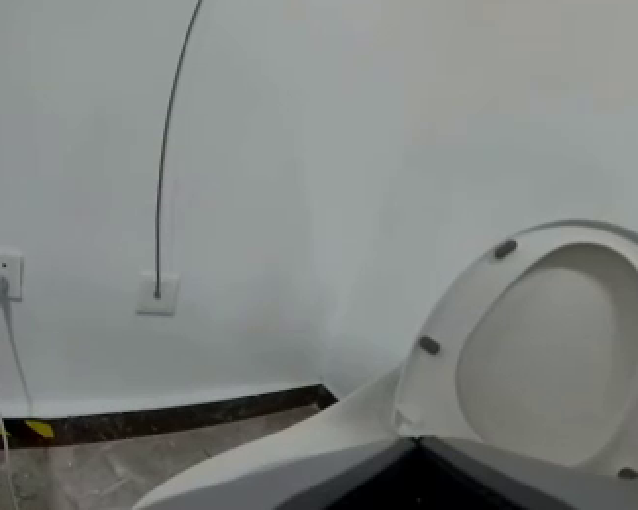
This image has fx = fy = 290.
raised seat position in the image: 574,342
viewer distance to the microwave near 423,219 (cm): Not in frame.
white wall in view: Yes.
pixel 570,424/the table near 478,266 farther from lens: Table not found.
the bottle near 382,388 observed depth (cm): Not in frame.
